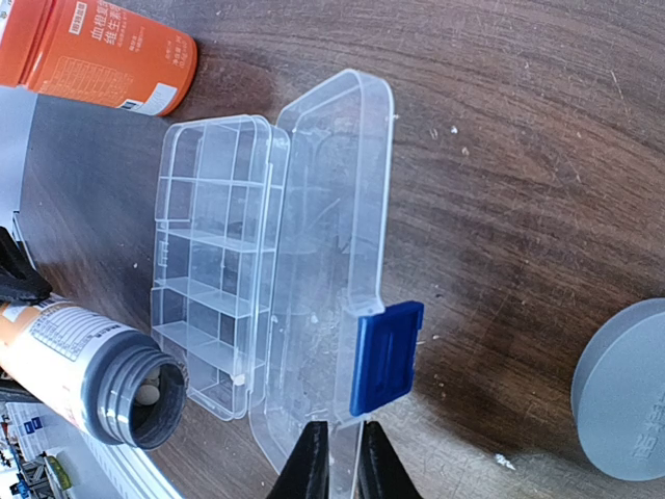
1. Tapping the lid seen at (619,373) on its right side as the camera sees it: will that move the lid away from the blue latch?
No.
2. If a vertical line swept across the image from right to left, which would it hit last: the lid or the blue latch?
The blue latch.
